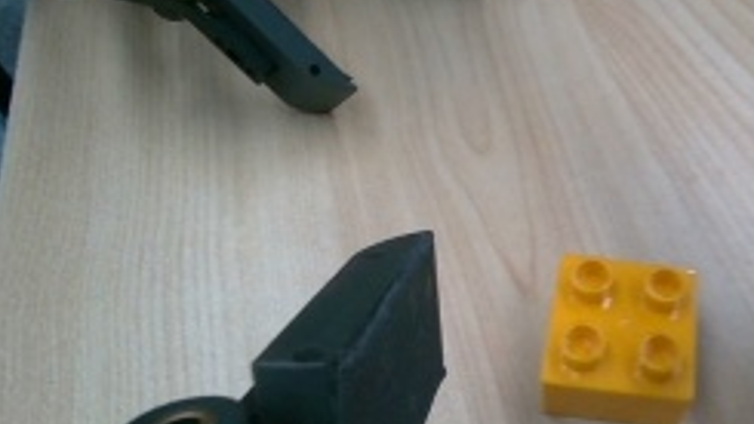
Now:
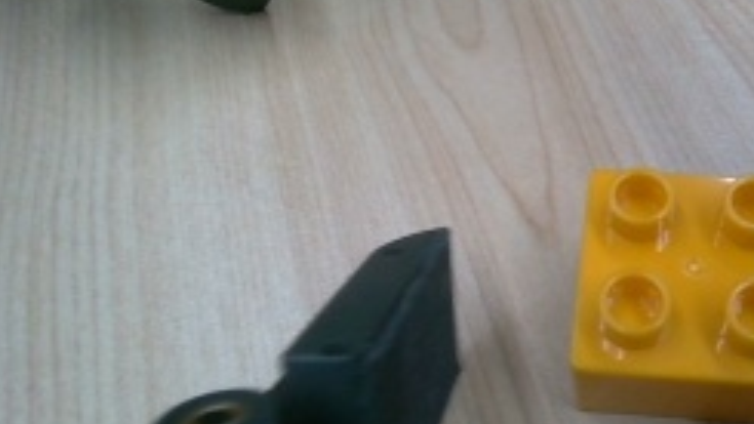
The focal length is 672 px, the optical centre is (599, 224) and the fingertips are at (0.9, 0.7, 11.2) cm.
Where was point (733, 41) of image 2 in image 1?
[671, 160]
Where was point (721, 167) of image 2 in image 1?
[654, 252]
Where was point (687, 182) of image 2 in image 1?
[623, 267]
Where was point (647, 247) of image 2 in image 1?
[595, 307]
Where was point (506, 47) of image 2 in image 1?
[507, 153]
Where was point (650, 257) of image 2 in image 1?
[596, 314]
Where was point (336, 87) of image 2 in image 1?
[383, 175]
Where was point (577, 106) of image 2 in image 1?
[555, 201]
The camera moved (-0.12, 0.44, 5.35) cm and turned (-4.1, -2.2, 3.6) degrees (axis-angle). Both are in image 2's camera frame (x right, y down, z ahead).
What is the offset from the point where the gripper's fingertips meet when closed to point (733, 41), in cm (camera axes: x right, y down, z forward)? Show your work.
Same point in image 1: (671, 160)
Lens distortion: small
Corrected for the turn = (671, 160) rotated by (4.1, 2.2, -3.6) degrees = (692, 105)
Shift in y = 105 - 41 = 64 px
Pixels from centre = 105 - 224 = -119 px
Depth = (focal length × move down - pixels from centre × move ahead) / shift = (672 × 0.44 - (-119) × 5.35) / 64 = (295.68 - (-636.65)) / 64 = 932.33 / 64 = 14.6 cm
Right of the camera = (x - centre x) × depth / focal length = (733 - 599) × 14.6 / 672 = 2.9 cm
Down from the camera = (y - centre y) × depth / focal length = (41 - 224) × 14.6 / 672 = -4.0 cm
Offset = (right, down, depth) - fingertips = (2.9, -4.0, 14.6) - (0.9, 0.7, 11.2) = (2.0, -4.7, 3.4) cm
Would closing now pinch that exact spot? no
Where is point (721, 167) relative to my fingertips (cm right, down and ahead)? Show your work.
Same point in image 1: (654, 252)
Lens distortion: small
Corrected for the turn = (654, 252) rotated by (4.1, 2.2, -3.6) degrees = (680, 200)
Shift in x = 680 - 721 = -41 px
Pixels from centre = 680 - 599 = 81 px
Depth = (focal length × move right - pixels from centre × move ahead) / shift = (672 × (-0.12) - 81 × 5.35) / (-41) = (-80.64 - 433.35) / (-41) = -513.99 / (-41) = 12.5 cm
Right of the camera = (x - centre x) × depth / focal length = (721 - 599) × 12.5 / 672 = 2.3 cm
Down from the camera = (y - centre y) × depth / focal length = (167 - 224) × 12.5 / 672 = -1.1 cm
Offset = (right, down, depth) - fingertips = (2.3, -1.1, 12.5) - (0.9, 0.7, 11.2) = (1.4, -1.8, 1.3) cm
Would closing now pinch that exact spot? no
